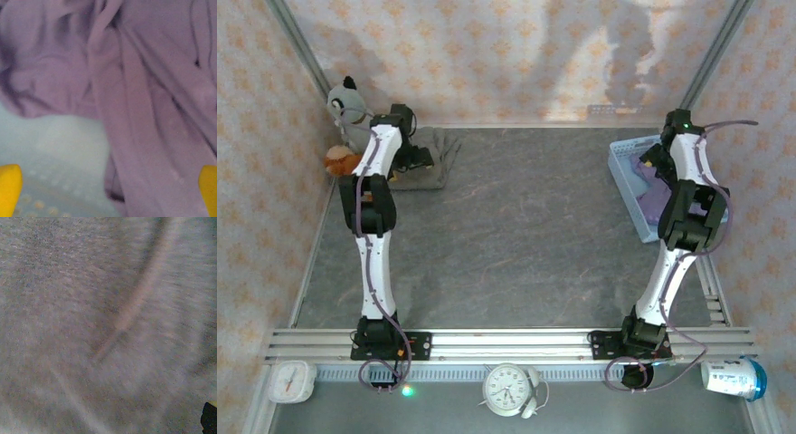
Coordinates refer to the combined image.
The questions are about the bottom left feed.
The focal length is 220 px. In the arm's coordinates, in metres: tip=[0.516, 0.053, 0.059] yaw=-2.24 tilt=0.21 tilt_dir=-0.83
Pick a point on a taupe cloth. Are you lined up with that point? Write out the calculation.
Taupe cloth: at (81, 308)
Where the gripper would land: (90, 373)
Error right in the picture ≈ -0.004 m
Error up in the picture ≈ 0.039 m
Picture right, in the arm's axes = (cos(yaw), sin(yaw)) = (cos(-2.24), sin(-2.24)) = (-0.620, -0.784)
Picture up, in the arm's axes = (-sin(yaw), cos(yaw)) = (0.784, -0.620)
Move = error right × picture right + error up × picture up = -0.004 × (-0.620, -0.784) + 0.039 × (0.784, -0.620) = (0.033, -0.021) m
Target = tip + move = (0.516, 0.053) + (0.033, -0.021) = (0.549, 0.032) m
Length of the move = √(0.033² + (-0.021)²) = 0.039 m
Lined up (within 0.02 m)? 0.039 ≥ 0.02, so no
